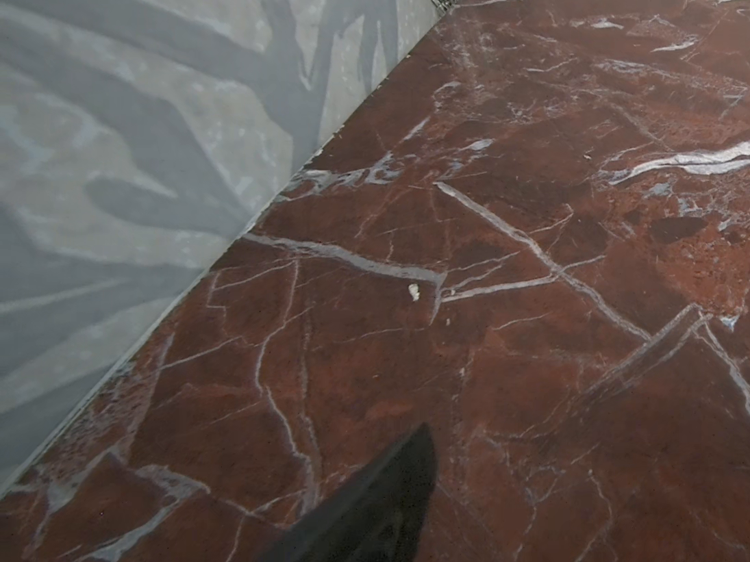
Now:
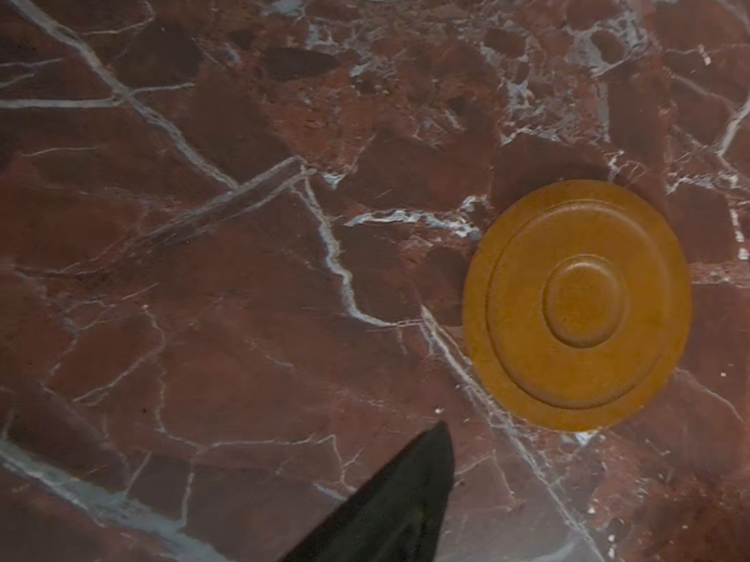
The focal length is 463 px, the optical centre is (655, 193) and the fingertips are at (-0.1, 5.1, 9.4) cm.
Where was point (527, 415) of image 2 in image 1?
out of view
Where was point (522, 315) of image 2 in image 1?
out of view
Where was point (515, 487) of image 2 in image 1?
out of view
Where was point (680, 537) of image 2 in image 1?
out of view
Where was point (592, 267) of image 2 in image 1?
out of view
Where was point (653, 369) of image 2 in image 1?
out of view
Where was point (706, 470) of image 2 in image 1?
out of view
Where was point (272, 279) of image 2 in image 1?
[698, 433]
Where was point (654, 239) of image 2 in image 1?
out of view
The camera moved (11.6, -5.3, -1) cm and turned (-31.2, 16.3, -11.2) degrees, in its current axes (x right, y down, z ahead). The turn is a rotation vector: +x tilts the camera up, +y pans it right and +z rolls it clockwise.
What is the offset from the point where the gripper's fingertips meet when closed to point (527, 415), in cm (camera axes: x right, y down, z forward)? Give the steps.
In image 1: out of view, so can't triangulate
Estimated depth ~ 20.4 cm
Right of the camera ~ -5.7 cm
Down from the camera ~ 9.1 cm
From the fingertips = (right, down, depth) - fingertips = (-5.7, 9.1, 20.4) - (-0.1, 5.1, 9.4) = (-5.6, 4.0, 11.0) cm
Would the fingertips close on that exact spot? no
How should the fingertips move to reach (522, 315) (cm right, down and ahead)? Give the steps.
In image 1: out of view, so can't triangulate
Estimated depth ~ 21.2 cm
Right of the camera ~ -6.1 cm
Down from the camera ~ 5.2 cm
From the fingertips = (right, down, depth) - fingertips = (-6.1, 5.2, 21.2) - (-0.1, 5.1, 9.4) = (-6.0, 0.1, 11.8) cm
Would the fingertips close on that exact spot? no
